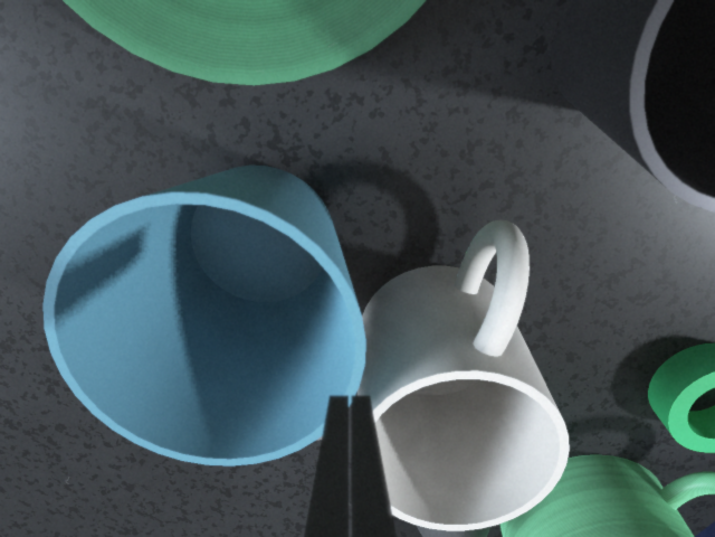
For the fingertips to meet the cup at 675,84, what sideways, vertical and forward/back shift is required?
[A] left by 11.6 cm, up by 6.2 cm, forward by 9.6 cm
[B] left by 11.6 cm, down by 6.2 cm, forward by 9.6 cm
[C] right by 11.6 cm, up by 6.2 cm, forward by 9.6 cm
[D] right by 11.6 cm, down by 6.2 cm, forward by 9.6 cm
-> C
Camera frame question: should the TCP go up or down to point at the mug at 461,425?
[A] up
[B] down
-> B
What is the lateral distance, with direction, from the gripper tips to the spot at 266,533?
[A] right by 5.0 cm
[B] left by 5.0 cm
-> B
